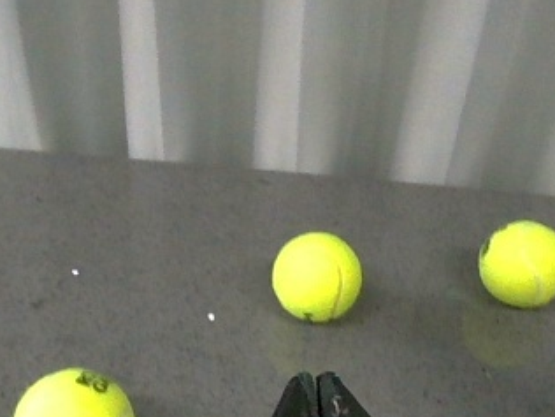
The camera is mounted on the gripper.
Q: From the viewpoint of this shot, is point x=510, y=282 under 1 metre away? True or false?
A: True.
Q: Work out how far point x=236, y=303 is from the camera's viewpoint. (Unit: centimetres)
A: Approx. 55.0 centimetres.
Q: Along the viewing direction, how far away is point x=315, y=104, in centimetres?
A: Approx. 71.7 centimetres.
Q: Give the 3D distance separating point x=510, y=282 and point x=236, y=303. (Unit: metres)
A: Approx. 0.214 metres.
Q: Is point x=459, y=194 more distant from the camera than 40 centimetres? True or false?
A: True.
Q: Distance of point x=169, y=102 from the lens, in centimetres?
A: Approx. 72.0 centimetres.
